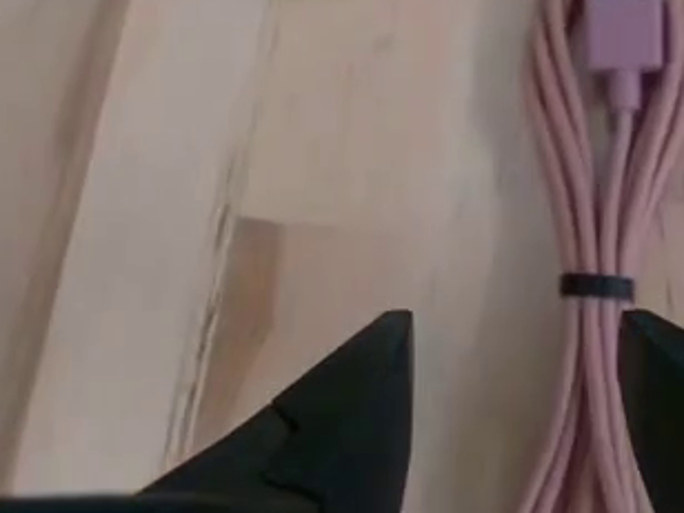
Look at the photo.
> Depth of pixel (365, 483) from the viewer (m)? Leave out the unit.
0.075
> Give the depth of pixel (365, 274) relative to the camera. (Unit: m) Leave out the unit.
0.158
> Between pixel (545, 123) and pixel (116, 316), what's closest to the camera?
pixel (545, 123)
